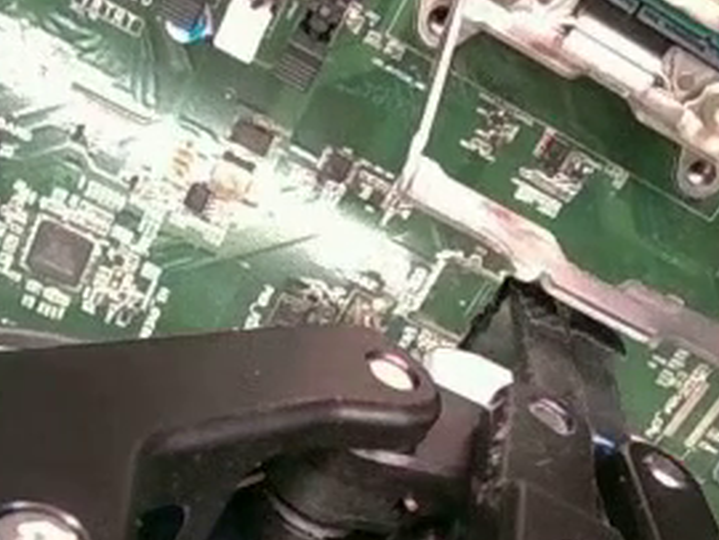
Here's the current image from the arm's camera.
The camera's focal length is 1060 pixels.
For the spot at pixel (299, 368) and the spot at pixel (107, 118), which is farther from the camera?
the spot at pixel (107, 118)
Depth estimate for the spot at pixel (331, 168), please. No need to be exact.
8 inches
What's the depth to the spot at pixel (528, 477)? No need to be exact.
4 inches
